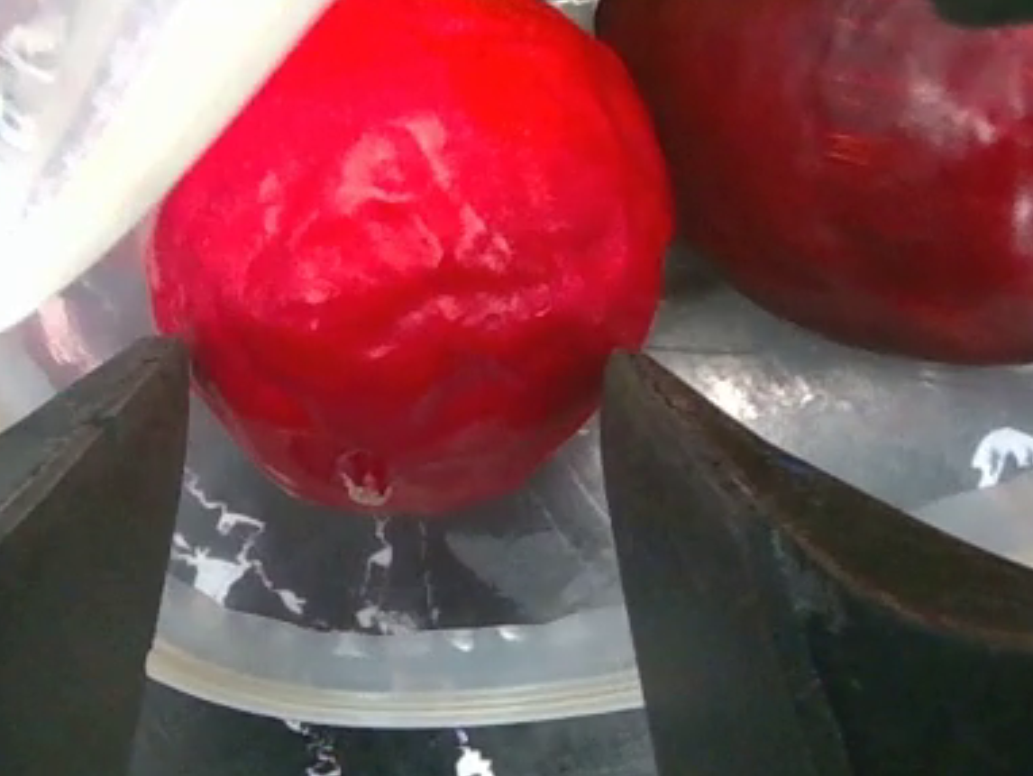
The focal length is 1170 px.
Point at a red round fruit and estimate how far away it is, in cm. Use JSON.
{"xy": [406, 250], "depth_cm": 13.5}
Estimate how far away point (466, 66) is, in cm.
13.9
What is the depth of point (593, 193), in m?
0.14
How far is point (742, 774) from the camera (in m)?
0.09
